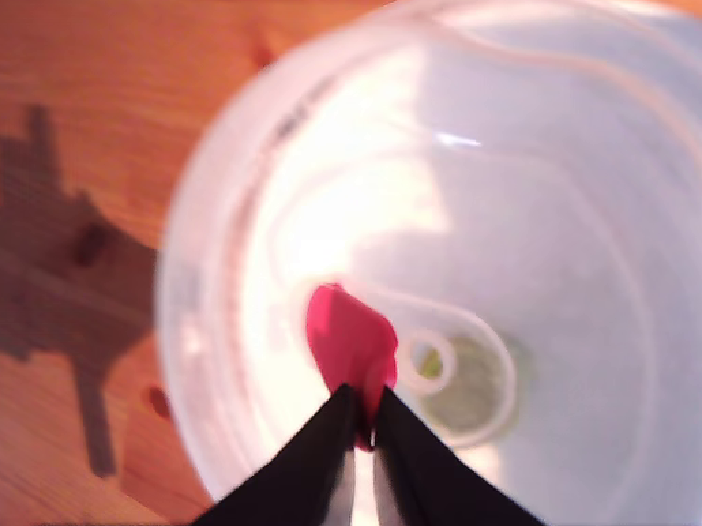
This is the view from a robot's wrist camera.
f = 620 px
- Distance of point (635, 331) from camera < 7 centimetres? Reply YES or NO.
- NO
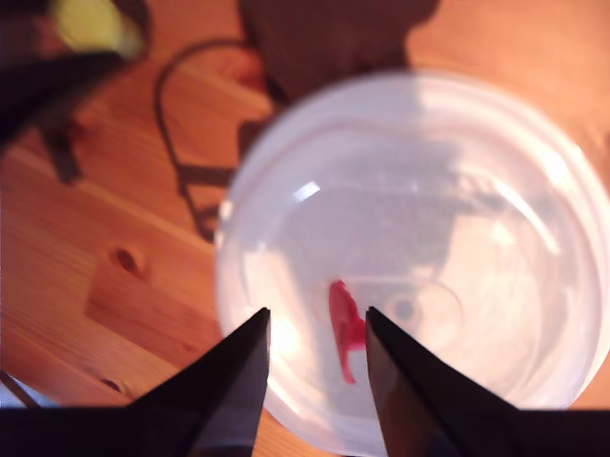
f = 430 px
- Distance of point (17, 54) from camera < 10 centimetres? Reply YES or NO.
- NO
